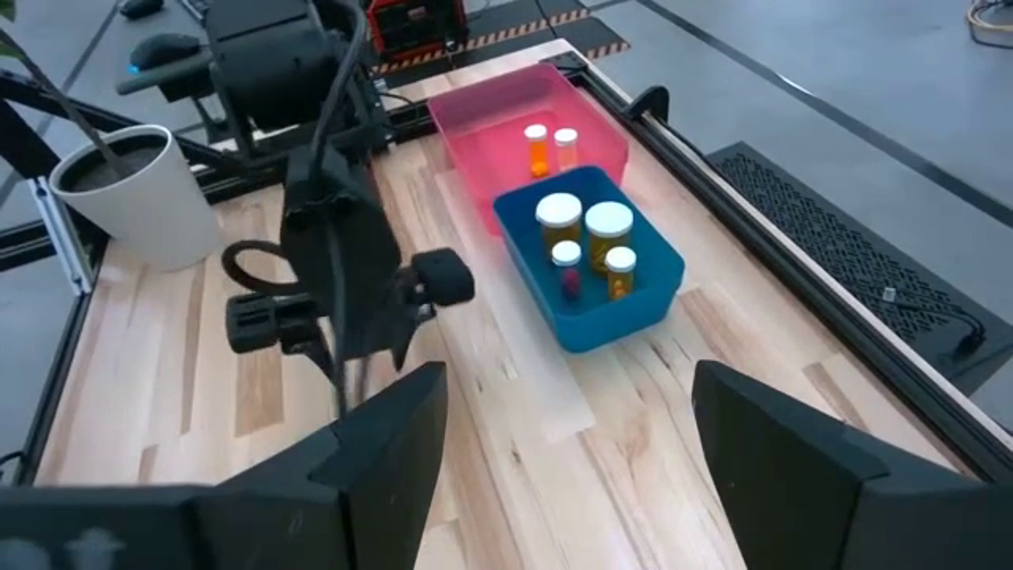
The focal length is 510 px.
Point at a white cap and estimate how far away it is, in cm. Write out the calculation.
Position in the image: (557, 211)
Opposite edges: (537, 210), (581, 210)
Size in the image = 581 - 537 = 44 px
True size ≈ 4.7 cm
Distance = focal length * true size / size in the image = 510 * 4.7 / 44 = 54.5 cm
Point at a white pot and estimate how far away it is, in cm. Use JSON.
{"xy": [152, 211], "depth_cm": 60.1}
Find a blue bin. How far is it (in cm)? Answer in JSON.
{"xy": [592, 319], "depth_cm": 44.9}
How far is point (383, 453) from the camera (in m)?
0.073
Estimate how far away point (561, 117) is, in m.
0.765
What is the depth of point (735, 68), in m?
2.442
